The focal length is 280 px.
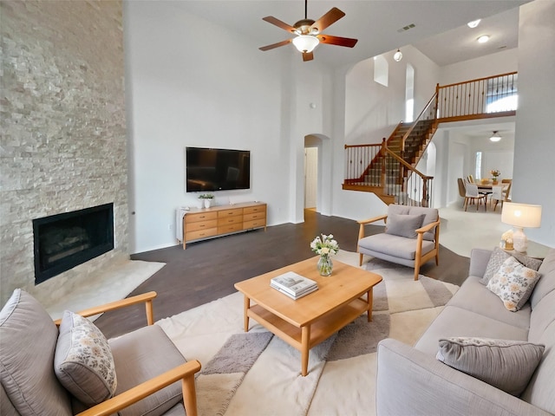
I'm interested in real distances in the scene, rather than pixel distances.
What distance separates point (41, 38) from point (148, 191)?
7.83 ft

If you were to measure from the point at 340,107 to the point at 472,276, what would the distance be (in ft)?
20.1

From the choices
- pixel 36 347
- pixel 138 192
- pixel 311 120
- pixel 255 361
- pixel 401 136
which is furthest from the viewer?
pixel 401 136

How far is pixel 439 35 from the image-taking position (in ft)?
27.2

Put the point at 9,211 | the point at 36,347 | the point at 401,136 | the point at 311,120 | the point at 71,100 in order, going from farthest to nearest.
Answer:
1. the point at 401,136
2. the point at 311,120
3. the point at 71,100
4. the point at 9,211
5. the point at 36,347

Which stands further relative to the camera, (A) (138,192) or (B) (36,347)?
(A) (138,192)

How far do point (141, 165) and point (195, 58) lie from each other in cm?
222

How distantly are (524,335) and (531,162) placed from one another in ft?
16.7

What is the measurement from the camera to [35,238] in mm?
2879

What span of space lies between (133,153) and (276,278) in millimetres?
3415

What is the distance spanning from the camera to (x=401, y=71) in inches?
372

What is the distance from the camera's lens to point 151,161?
15.5 feet

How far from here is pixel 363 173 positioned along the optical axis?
335 inches

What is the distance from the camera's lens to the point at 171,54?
15.9 feet

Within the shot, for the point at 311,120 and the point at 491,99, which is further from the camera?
the point at 491,99

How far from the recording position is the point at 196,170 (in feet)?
17.4

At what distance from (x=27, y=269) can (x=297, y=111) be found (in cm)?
587

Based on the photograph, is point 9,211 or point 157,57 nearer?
point 9,211

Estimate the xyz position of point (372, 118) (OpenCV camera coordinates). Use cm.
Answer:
(292, -276, 872)

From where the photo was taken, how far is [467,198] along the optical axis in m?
9.30

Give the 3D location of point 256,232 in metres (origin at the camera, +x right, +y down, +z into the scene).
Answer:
(-0.46, 0.54, 6.17)

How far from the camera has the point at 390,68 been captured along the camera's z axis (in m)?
9.02

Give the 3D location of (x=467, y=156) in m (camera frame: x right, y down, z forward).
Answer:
(8.21, -2.22, 12.24)
